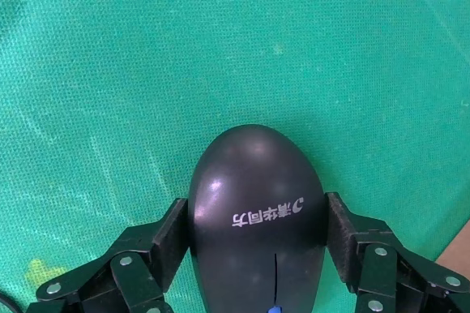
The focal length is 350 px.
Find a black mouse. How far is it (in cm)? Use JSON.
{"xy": [254, 242], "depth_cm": 13.4}
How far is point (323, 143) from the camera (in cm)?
16.7
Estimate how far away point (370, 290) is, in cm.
9.5
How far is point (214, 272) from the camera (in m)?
0.139
